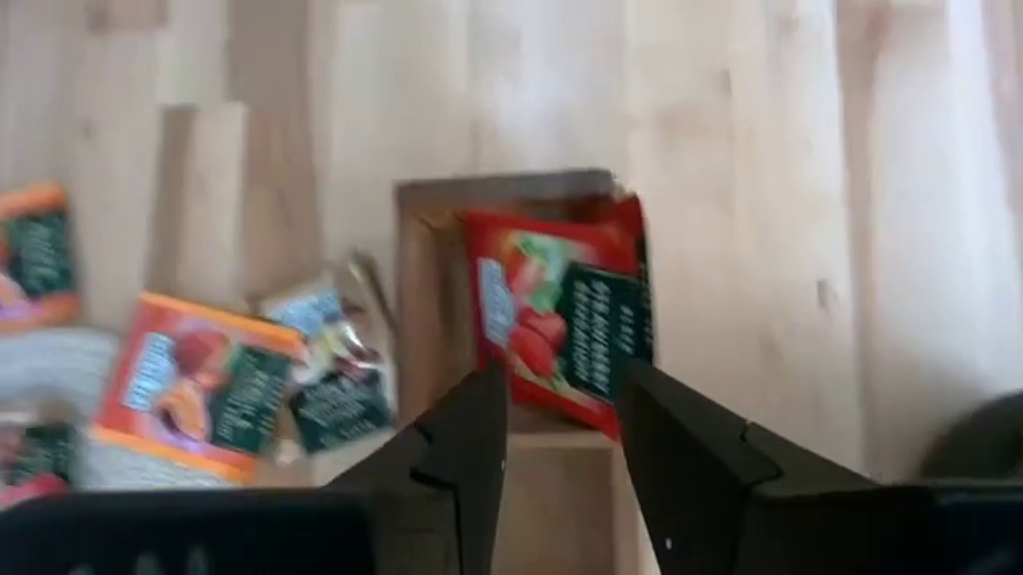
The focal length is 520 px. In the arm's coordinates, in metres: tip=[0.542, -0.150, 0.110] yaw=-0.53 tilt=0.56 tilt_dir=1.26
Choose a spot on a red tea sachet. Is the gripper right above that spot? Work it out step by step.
Red tea sachet: pixel (560, 321)
Going straight down, the gripper lands at: (576, 379)
Gap right in the image: about -0.004 m
Gap up in the image: about 0.017 m
Image right, in the arm's axes = (cos(yaw), sin(yaw)) = (cos(-0.53), sin(-0.53)) = (0.863, -0.506)
Image up, in the arm's axes = (-sin(yaw), cos(yaw)) = (0.506, 0.863)
Move = gap right * image right + gap up * image up = -0.004 * (0.863, -0.506) + 0.017 * (0.506, 0.863) = (0.005, 0.017) m
Goal = tip + move = (0.542, -0.150) + (0.005, 0.017) = (0.547, -0.133) m
Length of the move = sqrt(0.005^2 + 0.017^2) = 0.018 m
Lined up (within 0.02 m)? 0.018 < 0.02, so yes
